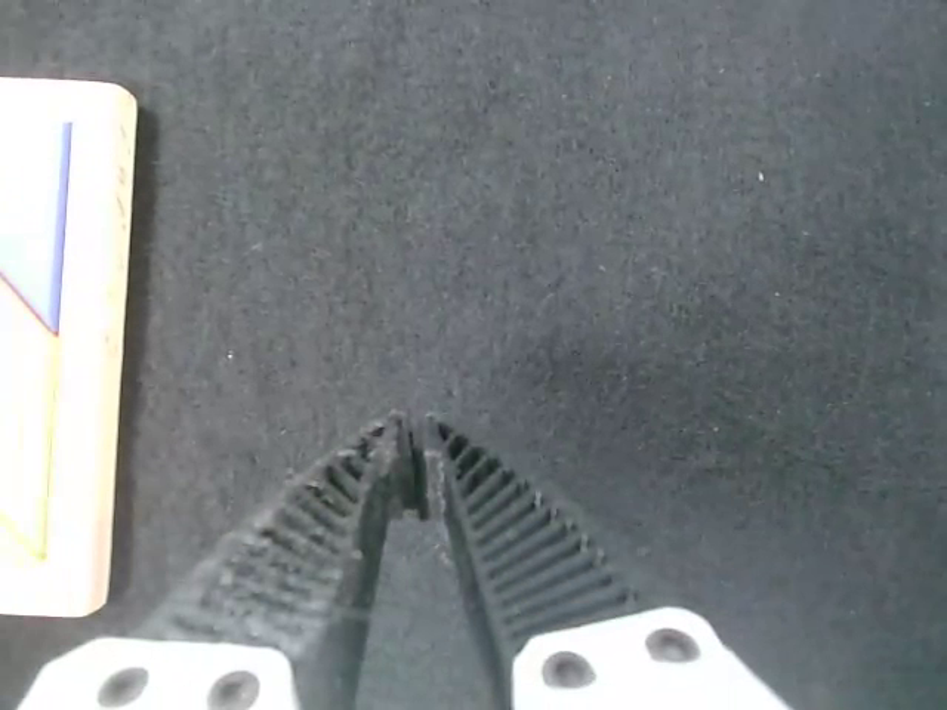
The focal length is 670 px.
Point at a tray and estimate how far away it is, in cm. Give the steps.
Location: (89, 339)
Opposite edges: (68, 80), (68, 616)
Size in the image = 616 - 80 = 536 px
True size: about 12.0 cm
Depth = focal length * true size / size in the image = 670 * 12.0 / 536 = 15.0 cm
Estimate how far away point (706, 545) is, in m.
0.16
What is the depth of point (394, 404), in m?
0.16
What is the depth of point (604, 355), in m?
0.16
